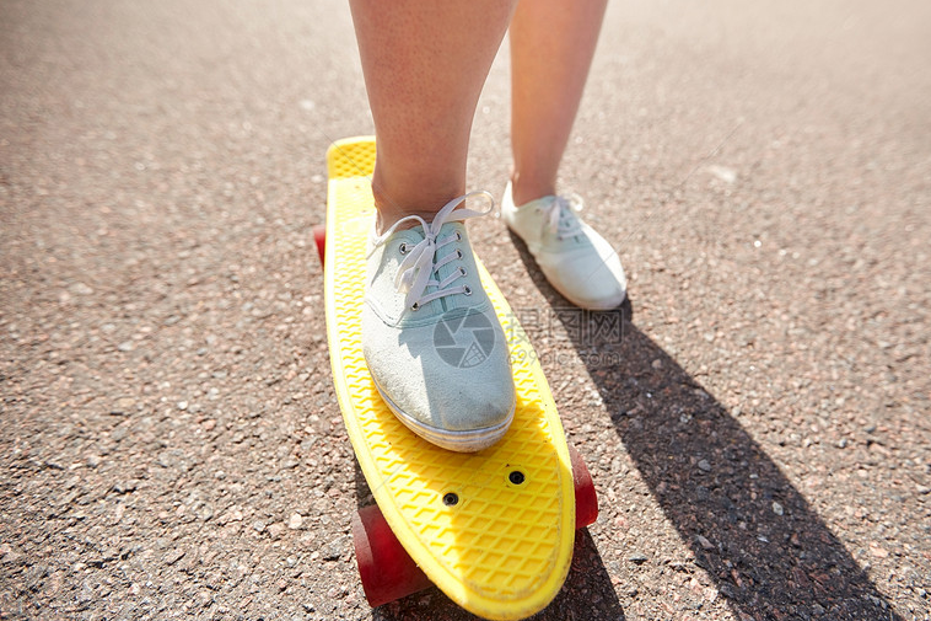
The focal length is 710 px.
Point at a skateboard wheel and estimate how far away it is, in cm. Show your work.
Position in the image: (383, 560)
Edges: (360, 509), (401, 597)
Size in the image = √((401 − 360)² + (597 − 509)²) = 97 px
True size ≈ 6.5 cm
Distance = focal length × true size ÷ size in the image = 710 × 6.5 ÷ 97 = 47.6 cm
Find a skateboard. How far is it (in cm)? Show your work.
Position in the image: (436, 487)
Edges: (329, 148), (521, 616)
Size in the image = √((521 − 329)² + (616 − 148)²) = 506 px
True size ≈ 35.5 cm
Distance = focal length × true size ÷ size in the image = 710 × 35.5 ÷ 506 = 49.8 cm
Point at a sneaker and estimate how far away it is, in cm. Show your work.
Position in the image: (435, 333)
Edges: (408, 218), (464, 449)
Size in the image = √((464 − 408)² + (449 − 218)²) = 238 px
True size ≈ 17.9 cm
Distance = focal length × true size ÷ size in the image = 710 × 17.9 ÷ 238 = 53.4 cm
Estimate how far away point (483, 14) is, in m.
0.470
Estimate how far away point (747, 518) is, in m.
0.582
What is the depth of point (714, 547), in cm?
56.0
